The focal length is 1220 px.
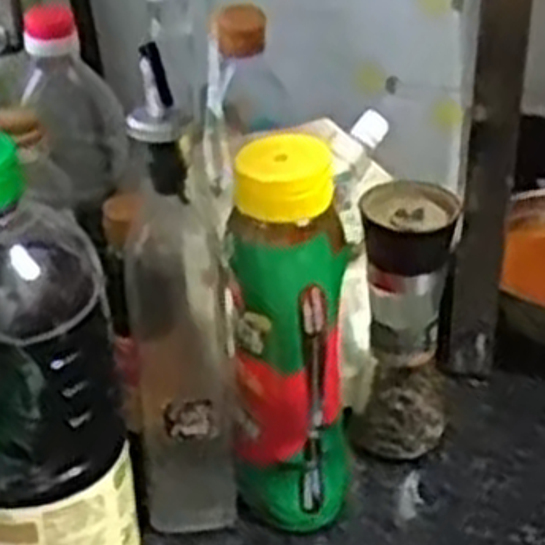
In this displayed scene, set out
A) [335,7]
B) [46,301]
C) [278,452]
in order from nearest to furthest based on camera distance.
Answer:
[46,301]
[278,452]
[335,7]

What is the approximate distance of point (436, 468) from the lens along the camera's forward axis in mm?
807

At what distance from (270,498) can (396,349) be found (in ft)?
0.403

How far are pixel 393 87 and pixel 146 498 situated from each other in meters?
0.343

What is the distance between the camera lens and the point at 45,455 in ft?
2.032

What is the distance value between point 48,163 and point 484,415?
13.41 inches

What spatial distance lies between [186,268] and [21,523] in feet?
0.576

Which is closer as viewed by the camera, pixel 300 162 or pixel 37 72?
pixel 300 162

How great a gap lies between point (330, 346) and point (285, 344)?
35 mm

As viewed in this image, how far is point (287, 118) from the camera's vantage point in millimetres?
873

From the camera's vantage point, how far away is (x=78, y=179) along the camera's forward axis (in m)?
0.817

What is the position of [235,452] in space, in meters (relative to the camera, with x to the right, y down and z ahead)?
(-0.023, 0.113, 0.761)

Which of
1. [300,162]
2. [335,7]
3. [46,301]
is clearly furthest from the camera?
[335,7]

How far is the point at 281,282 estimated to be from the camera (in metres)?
0.670

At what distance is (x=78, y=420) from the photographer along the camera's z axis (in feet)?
2.034

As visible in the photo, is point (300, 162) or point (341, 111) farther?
point (341, 111)

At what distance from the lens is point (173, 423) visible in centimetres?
71.3

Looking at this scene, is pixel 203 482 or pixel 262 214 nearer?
pixel 262 214

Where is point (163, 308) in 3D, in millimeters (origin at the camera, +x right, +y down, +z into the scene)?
(-66, 22, 741)

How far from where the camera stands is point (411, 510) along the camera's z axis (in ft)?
2.549

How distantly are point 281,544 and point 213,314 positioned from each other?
154 millimetres

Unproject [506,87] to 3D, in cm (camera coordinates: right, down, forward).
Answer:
(15.0, -11.8, 79.0)

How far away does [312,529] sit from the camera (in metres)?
0.757
